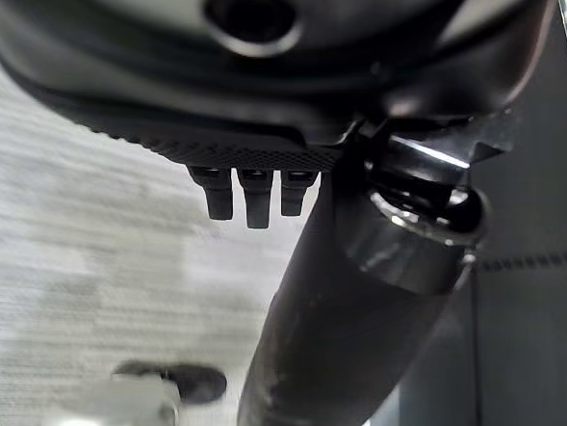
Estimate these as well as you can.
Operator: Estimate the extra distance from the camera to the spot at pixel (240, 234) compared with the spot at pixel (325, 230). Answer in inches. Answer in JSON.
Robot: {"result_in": 21}
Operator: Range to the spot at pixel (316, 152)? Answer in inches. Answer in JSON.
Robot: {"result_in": 3}
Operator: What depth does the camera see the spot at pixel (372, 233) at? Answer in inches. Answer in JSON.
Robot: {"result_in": 3}
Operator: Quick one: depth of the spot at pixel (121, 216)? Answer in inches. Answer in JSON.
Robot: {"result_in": 22}
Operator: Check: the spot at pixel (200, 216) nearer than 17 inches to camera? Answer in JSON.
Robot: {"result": false}
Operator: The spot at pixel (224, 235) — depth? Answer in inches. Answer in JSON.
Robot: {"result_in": 24}
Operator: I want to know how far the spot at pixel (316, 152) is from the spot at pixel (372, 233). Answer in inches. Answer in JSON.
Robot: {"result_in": 1}
